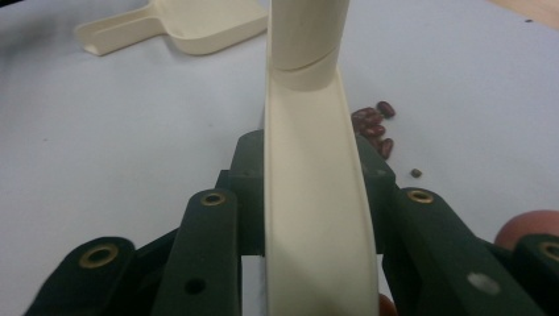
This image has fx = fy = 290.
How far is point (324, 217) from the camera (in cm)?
7.1
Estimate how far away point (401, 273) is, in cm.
6.9
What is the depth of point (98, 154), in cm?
20.6
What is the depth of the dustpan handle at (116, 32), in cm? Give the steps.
True size ≈ 8.2 cm
Edge pixels: (82, 42), (159, 20)
Size in pixels = sqrt((159 - 82)^2 + (42 - 20)^2) = 80 px
Distance from the camera = focal length * true size / size in pixels = 290 * 8.2 / 80 = 29.7 cm
